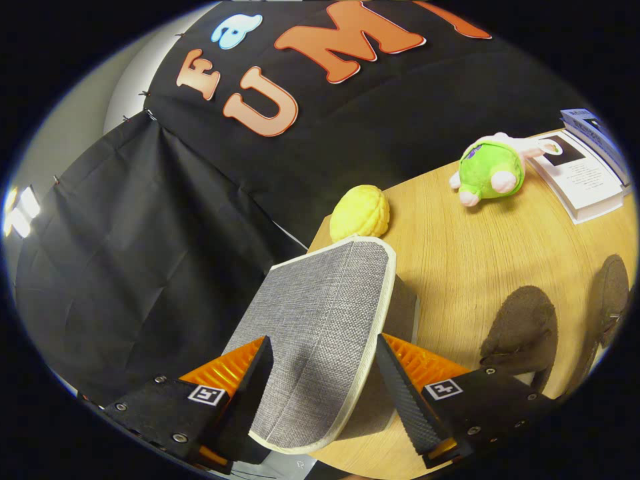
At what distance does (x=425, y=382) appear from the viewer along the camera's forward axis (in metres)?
0.073

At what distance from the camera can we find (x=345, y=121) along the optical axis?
59.5 centimetres

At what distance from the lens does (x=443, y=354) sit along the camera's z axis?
0.713 feet

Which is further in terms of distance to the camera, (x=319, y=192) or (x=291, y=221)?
(x=291, y=221)

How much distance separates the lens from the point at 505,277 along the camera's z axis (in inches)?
8.64

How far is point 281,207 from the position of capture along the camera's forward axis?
997mm

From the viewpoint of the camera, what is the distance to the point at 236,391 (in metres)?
0.071

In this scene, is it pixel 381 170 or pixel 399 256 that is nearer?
pixel 399 256

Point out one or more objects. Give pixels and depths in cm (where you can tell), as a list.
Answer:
- grey fabric storage box [406, 312]: 26.0 cm
- white booklet [582, 180]
- wooden table [457, 253]: 32.0 cm
- blue book [596, 133]
- yellow round toy [361, 211]: 47.7 cm
- green plush toy [489, 170]: 25.0 cm

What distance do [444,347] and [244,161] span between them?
1.000 meters

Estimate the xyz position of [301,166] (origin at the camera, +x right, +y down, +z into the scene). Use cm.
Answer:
(-7.2, -33.1, 80.9)

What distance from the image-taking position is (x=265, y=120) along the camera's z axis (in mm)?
681

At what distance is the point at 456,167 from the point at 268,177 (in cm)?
73.7

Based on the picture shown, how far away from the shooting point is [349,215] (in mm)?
494

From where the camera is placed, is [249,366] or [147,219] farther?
[147,219]

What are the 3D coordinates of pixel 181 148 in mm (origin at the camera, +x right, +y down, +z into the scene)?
(-701, -541, 849)

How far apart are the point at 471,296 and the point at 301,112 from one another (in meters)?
0.743

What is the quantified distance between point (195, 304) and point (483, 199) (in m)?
1.019
